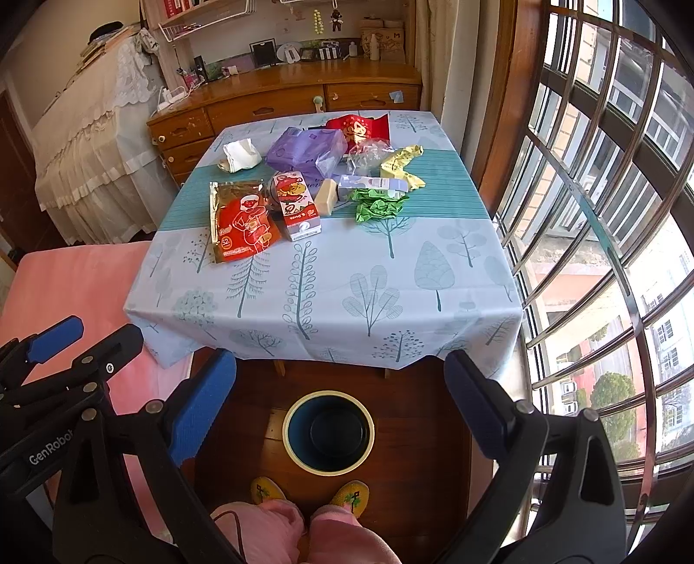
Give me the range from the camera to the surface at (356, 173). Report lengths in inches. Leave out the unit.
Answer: 18.8
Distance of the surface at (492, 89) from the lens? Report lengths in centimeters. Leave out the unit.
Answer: 52.6
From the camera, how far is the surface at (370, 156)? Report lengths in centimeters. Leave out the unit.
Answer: 46.3
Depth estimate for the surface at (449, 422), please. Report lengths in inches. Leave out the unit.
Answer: 31.7
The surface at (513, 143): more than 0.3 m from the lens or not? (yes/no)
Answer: Yes.
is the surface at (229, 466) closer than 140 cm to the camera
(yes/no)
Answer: Yes.
